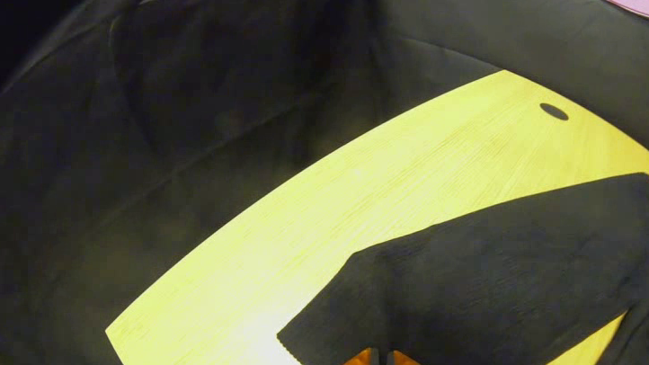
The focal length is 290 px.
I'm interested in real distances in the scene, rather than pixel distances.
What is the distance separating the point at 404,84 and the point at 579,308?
0.718 metres

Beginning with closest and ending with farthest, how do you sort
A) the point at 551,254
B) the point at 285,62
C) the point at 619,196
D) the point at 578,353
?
the point at 578,353 < the point at 551,254 < the point at 619,196 < the point at 285,62

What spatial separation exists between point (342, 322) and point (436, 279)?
0.067m

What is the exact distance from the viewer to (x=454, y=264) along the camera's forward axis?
164 millimetres

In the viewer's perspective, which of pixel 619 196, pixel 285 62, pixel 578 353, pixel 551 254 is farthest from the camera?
pixel 285 62

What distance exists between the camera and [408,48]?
64.5cm

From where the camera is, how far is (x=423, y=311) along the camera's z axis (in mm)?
144

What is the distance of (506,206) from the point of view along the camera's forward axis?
0.195 meters

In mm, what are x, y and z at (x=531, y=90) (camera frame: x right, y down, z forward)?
(348, -213, 390)

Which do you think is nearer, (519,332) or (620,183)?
(519,332)

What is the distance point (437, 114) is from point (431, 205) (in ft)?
0.523

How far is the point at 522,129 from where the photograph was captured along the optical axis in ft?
0.938

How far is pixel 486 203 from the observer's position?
201 millimetres

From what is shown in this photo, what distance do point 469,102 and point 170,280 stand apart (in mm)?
394

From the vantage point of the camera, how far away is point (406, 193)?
0.710 ft

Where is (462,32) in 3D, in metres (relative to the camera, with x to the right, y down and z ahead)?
(0.281, -0.417, 0.524)

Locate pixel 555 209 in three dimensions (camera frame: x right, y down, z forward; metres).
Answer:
(0.195, 0.016, 0.185)

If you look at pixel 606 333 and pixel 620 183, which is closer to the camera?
pixel 606 333

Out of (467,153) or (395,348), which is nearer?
(395,348)

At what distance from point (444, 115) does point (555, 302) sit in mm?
254

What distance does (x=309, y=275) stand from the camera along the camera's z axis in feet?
0.562

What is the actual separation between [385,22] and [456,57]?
222mm

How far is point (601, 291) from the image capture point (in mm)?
119
